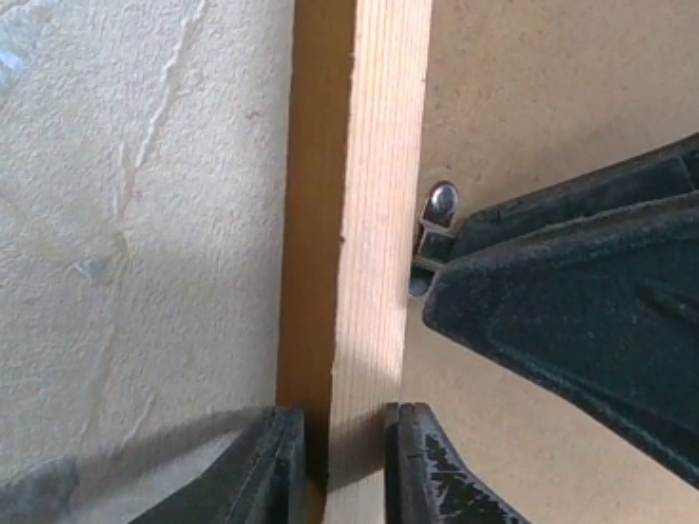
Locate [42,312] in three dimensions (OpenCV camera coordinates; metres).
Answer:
(-0.048, 0.008, 0.131)

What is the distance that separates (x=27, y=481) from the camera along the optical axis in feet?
0.45

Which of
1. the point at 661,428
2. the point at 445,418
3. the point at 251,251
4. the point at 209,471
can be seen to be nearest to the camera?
the point at 209,471

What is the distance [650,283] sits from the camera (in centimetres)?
12.0

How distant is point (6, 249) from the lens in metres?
0.13

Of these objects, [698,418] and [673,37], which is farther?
[673,37]

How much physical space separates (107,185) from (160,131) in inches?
0.48

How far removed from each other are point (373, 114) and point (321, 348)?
1.61 inches

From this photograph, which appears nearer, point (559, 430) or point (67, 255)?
point (67, 255)

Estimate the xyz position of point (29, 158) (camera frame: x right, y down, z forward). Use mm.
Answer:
(-48, -16, 126)

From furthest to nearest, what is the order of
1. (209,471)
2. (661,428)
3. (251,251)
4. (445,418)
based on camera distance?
1. (445,418)
2. (251,251)
3. (661,428)
4. (209,471)

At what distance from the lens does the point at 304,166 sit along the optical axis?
0.14 metres

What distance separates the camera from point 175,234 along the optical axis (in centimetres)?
14.0

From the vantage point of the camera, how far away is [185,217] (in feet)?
0.46

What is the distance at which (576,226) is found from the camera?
0.13m

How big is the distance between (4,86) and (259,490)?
0.230 ft

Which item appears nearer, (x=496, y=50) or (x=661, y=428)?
(x=661, y=428)

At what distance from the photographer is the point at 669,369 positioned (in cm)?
12.4

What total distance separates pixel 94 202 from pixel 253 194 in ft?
0.09

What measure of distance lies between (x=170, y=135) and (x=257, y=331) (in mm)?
39

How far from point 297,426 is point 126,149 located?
0.05 meters

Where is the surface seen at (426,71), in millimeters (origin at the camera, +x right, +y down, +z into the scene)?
(14, -34, 148)

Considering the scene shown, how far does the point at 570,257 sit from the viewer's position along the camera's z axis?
123 millimetres
